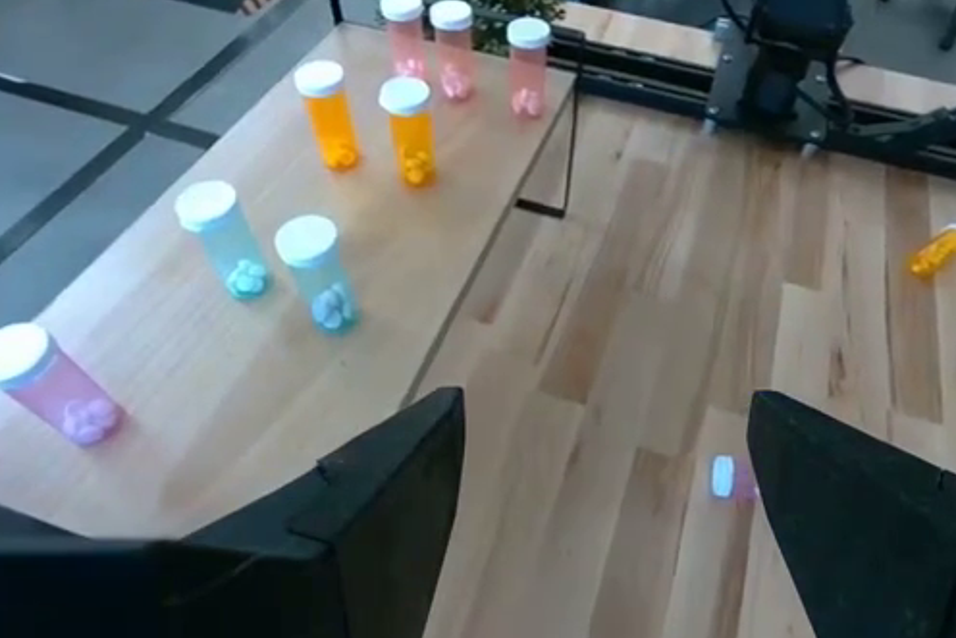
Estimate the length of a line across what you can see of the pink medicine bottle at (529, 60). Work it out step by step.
Physical size ~ 6.3 cm
Edges: (529, 18), (529, 116)
Size in the image = 116 - 18 = 98 px
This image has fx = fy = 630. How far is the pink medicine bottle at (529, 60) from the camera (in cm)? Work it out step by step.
Distance from the camera = focal length * physical size / size in the image = 630 * 6.3 / 98 = 40.5 cm
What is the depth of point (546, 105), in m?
0.442
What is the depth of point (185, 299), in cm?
32.5
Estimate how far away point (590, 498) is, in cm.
42.4
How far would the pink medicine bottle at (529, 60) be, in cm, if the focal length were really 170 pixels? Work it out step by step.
Distance from the camera = focal length * physical size / size in the image = 170 * 6.3 / 98 = 10.9 cm
